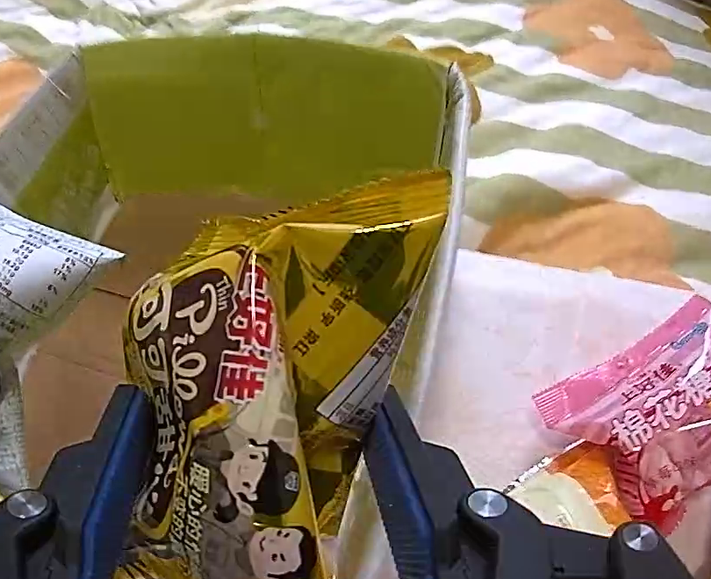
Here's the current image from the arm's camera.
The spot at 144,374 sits 10.4 centimeters from the camera.
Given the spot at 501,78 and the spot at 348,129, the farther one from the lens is the spot at 501,78.
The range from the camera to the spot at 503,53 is 77.6 centimeters.
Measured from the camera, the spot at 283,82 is 31.1 centimeters away.
